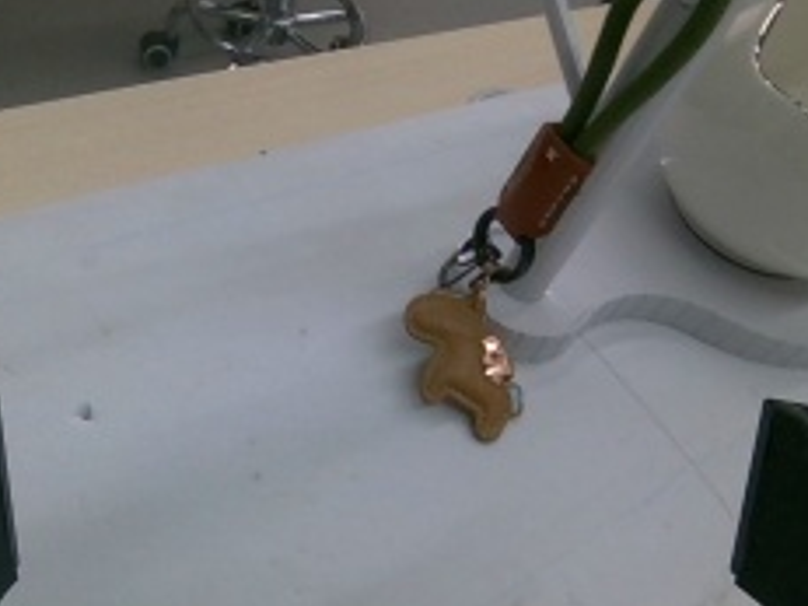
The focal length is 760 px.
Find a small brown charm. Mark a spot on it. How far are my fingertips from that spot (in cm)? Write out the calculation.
Where the fingertips would meet: pixel (362, 435), depth ≈ 11.4 cm
Small brown charm: pixel (470, 369), depth ≈ 27.0 cm
Ahead = object depth - fingertip depth = 27.0 - 11.4 = 15.6 cm
Right of the fingertips ≈ 5.2 cm
Down from the fingertips ≈ -1.3 cm
Distance = √(ahead² + right² + down²) = √(15.6² + 5.2² + (-1.3)²) = 16.5 cm
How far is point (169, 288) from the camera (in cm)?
27.9
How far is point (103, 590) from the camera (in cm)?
21.5
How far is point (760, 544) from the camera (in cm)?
9.1
